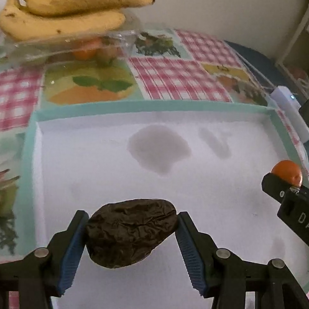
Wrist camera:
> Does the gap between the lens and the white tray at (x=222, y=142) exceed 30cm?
nope
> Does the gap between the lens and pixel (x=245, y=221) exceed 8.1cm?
yep
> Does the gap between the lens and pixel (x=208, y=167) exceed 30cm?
nope
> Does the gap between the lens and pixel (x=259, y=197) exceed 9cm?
yep
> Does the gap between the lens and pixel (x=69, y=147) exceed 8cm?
yep
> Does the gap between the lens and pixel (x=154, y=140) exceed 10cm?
yep
